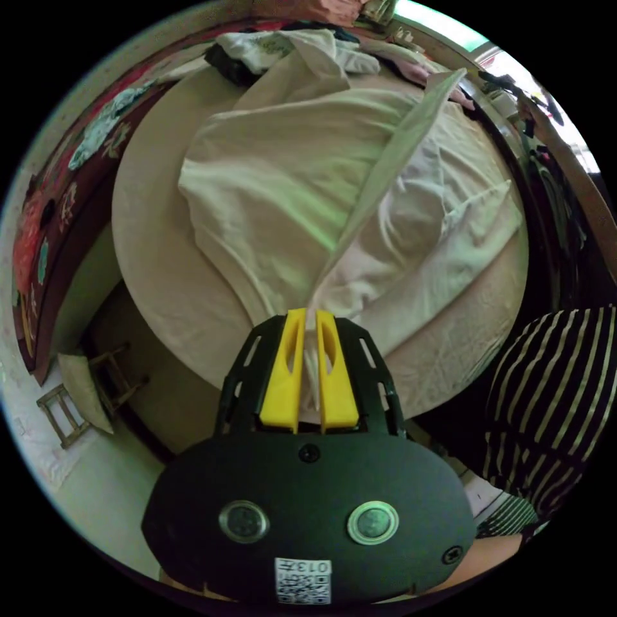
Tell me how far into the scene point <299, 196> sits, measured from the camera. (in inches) Its depth is about 6.9 inches.
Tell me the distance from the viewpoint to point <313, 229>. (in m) Roughly 0.182 metres from the viewpoint.
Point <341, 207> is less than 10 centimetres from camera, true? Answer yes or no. No
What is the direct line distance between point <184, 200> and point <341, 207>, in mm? I'd say 188 millimetres.
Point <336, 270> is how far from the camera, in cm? Estimated at 18.8 centimetres.
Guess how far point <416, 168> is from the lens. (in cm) It's roughly 18.2 centimetres from the lens.
